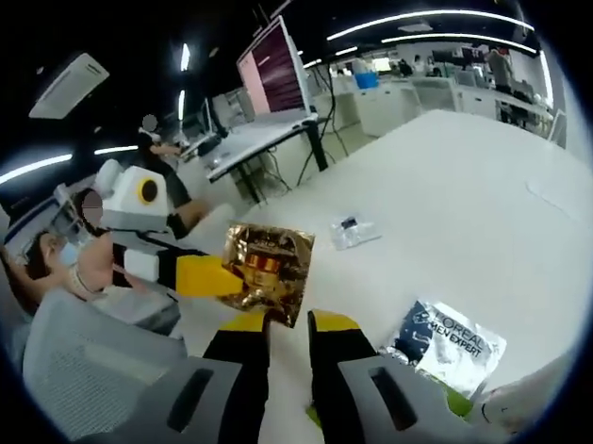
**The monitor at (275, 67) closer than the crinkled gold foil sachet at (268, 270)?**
no

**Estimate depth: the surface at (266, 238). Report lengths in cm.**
I'd estimate 13.1 centimeters.

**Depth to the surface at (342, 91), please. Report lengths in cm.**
255.6 centimeters or so.

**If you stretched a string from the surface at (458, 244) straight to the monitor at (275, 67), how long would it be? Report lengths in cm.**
Approximately 49.0 centimeters.

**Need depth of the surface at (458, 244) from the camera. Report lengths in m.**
0.187 meters, roughly.

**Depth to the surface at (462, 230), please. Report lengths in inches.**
7.8 inches or so.

